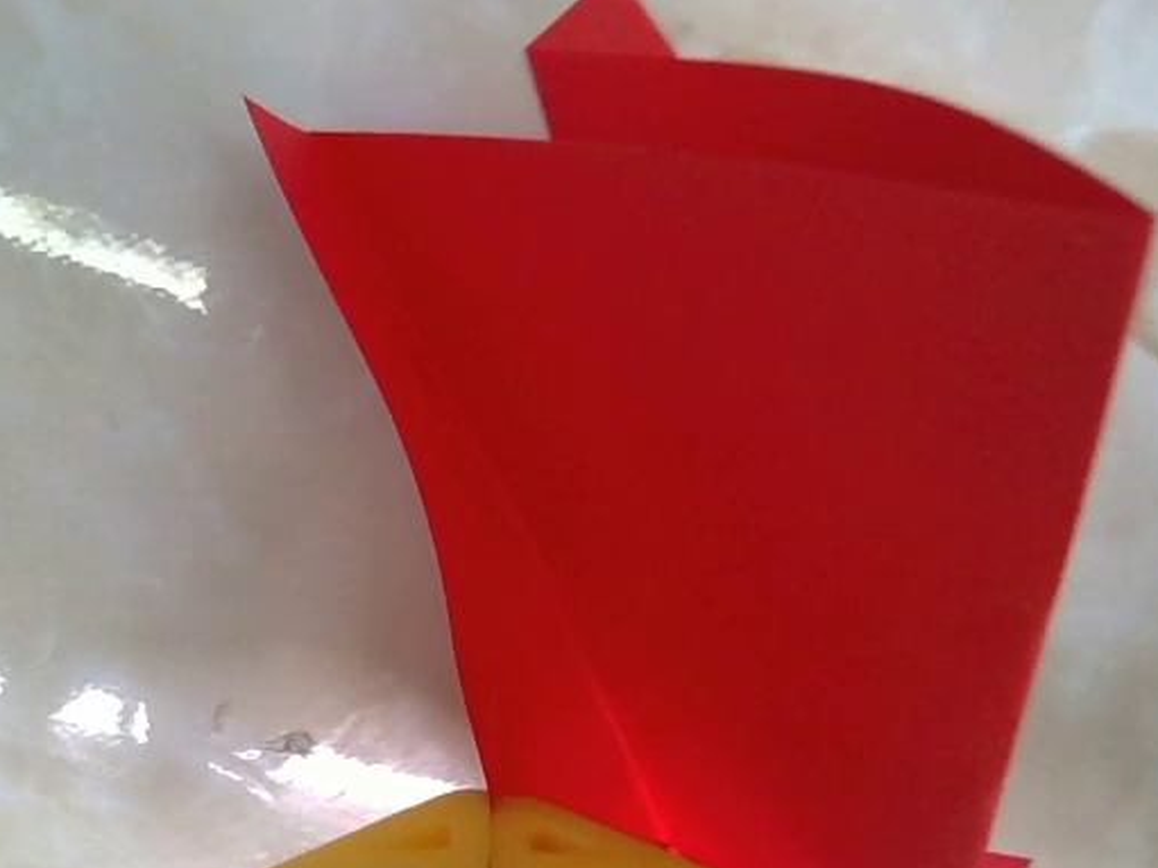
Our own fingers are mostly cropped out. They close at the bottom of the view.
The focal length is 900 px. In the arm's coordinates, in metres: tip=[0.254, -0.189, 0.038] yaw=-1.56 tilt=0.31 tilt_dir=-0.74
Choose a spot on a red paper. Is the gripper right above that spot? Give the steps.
Red paper: at (744, 359)
Spot straight below the gripper: (448, 719)
Error right in the picture: about 0.037 m
Error up in the picture: about 0.049 m
Picture right, in the arm's axes = (cos(yaw), sin(yaw)) = (cos(-1.56), sin(-1.56)) = (0.011, -1.000)
Picture up, in the arm's axes = (-sin(yaw), cos(yaw)) = (1.000, 0.011)
Move = error right * picture right + error up * picture up = 0.037 * (0.011, -1.000) + 0.049 * (1.000, 0.011) = (0.049, -0.036) m
Goal = tip + move = (0.254, -0.189) + (0.049, -0.036) = (0.303, -0.225) m
Distance to move = sqrt(0.049^2 + (-0.036)^2) = 0.061 m
Lined up (within 0.02 m)? 0.061 >= 0.02, so no
